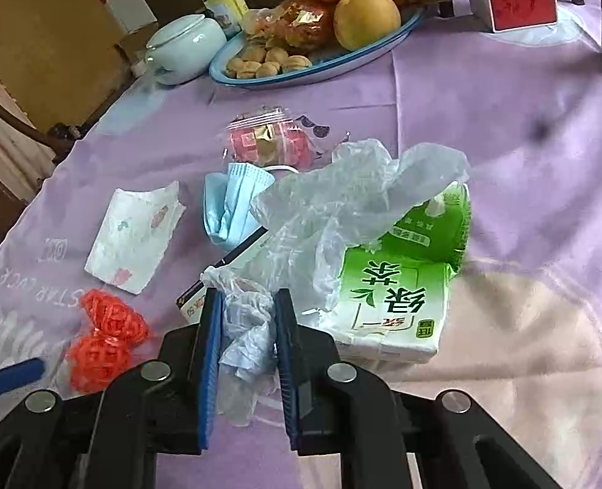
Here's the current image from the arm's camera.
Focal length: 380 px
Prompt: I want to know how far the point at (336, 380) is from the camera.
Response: roughly 8.0 cm

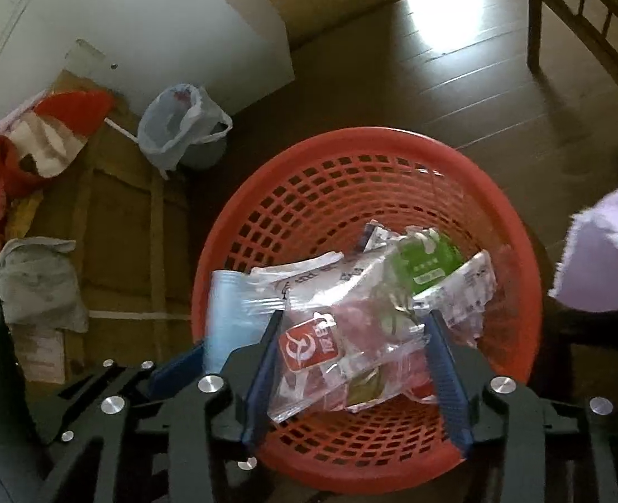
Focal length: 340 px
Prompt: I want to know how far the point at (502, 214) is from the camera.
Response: roughly 14.5 cm

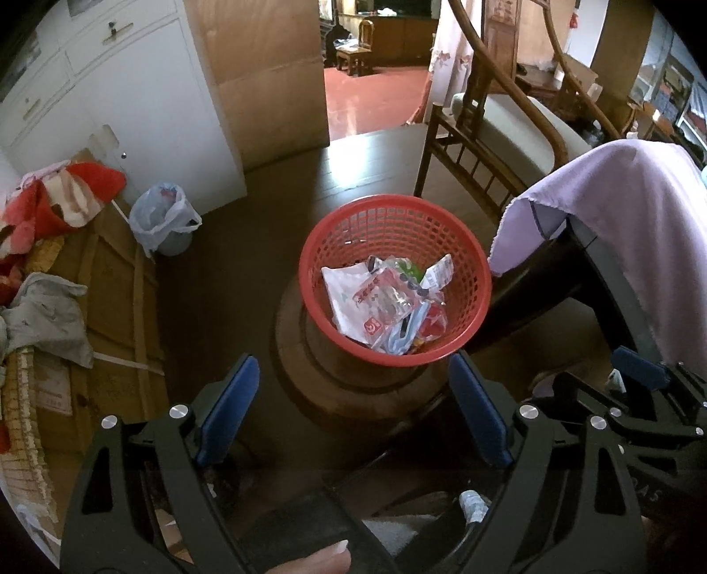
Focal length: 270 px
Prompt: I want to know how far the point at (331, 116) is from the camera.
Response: roughly 169.1 cm

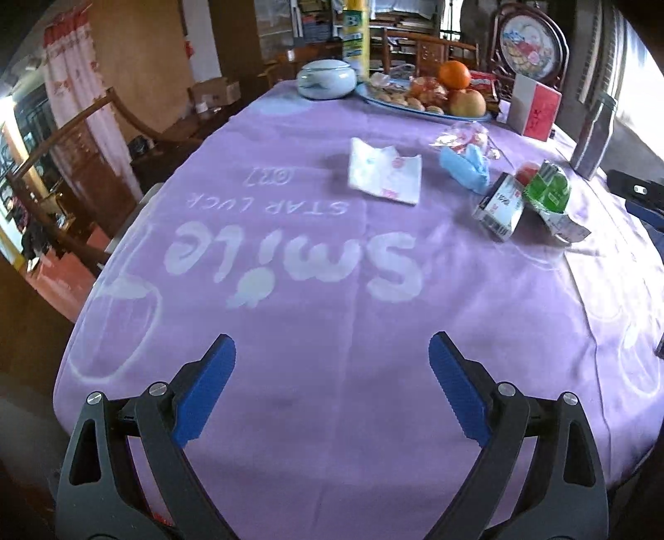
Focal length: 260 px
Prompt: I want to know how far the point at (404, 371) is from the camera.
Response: roughly 15.0 cm

